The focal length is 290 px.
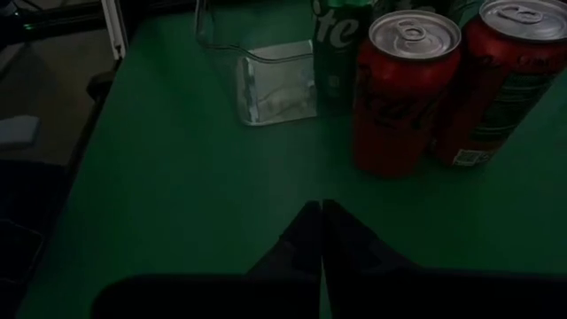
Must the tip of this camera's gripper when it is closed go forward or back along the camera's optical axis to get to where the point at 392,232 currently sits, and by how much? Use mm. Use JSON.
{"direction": "forward", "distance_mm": 125}

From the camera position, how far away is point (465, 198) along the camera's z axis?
24.3 centimetres

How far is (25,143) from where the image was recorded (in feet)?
1.851

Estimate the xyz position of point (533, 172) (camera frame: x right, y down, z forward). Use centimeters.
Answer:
(21.8, 1.0, 25.0)

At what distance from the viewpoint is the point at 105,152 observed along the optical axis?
322mm

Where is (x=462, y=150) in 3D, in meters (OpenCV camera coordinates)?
(0.145, -0.009, 0.234)

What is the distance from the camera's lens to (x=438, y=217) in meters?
0.237

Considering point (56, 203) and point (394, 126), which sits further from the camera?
point (56, 203)

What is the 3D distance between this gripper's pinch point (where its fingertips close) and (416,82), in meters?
0.112

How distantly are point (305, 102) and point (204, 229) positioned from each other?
179 mm

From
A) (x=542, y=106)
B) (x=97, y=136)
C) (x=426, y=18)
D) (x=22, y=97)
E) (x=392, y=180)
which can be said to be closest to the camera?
(x=426, y=18)

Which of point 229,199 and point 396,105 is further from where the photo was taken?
point 229,199

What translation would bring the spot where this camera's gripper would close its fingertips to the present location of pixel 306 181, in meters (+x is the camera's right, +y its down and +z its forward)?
(0.010, 0.001, 0.163)

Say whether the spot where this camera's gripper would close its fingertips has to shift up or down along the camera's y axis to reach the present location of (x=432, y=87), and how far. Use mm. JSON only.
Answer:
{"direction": "up", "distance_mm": 63}

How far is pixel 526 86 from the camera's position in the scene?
0.580ft

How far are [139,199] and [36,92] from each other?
71.22 inches

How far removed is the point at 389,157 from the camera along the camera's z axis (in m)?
0.236

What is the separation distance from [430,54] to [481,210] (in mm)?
147

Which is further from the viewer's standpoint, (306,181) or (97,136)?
(97,136)

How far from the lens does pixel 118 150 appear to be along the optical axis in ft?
1.060

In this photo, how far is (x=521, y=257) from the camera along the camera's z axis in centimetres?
21.1

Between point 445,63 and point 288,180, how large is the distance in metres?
0.160

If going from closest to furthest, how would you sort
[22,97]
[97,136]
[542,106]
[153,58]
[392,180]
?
[392,180] → [542,106] → [97,136] → [153,58] → [22,97]

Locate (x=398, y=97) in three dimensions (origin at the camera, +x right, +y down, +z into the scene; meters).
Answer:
(0.071, -0.040, 0.181)

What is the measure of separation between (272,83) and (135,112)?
0.174 metres

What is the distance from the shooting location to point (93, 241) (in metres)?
0.259

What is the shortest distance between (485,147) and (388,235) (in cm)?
10.4
